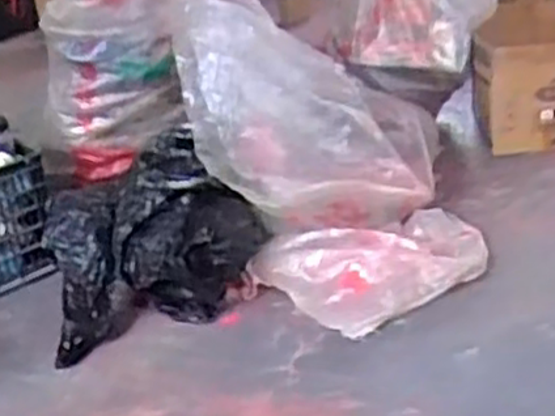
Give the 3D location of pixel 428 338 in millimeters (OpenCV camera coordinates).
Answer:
(262, 226, 1592)

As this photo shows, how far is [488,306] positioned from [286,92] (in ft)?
2.025

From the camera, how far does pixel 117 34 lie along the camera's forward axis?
82.05 inches

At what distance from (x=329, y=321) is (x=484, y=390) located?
362mm

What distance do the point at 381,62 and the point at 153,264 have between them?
1009 mm

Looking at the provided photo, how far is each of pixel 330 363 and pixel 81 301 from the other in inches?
19.91

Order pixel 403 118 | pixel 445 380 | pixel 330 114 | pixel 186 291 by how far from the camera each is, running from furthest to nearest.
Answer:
pixel 403 118, pixel 330 114, pixel 186 291, pixel 445 380

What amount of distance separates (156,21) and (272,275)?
0.657 meters

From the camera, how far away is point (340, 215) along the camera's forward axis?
5.982 feet

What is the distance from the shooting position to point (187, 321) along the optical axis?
175.9cm

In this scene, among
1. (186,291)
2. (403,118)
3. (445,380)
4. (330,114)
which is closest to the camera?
(445,380)

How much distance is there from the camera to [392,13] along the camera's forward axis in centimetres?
238.9

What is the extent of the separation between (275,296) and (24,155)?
673 mm

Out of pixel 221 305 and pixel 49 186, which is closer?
pixel 221 305

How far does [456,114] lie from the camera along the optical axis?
2.584 metres

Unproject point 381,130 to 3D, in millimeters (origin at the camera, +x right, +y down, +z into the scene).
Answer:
(230, -173, 2016)

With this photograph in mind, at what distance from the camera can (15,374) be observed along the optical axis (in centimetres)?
167.6

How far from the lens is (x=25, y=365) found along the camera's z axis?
1691 millimetres

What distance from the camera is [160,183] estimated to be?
178.0 cm

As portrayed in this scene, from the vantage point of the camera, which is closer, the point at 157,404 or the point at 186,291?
the point at 157,404

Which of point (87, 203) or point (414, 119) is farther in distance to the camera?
point (414, 119)

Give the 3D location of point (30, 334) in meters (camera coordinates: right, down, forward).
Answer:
(-0.491, 0.252, 1.776)

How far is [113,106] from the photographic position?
84.42 inches
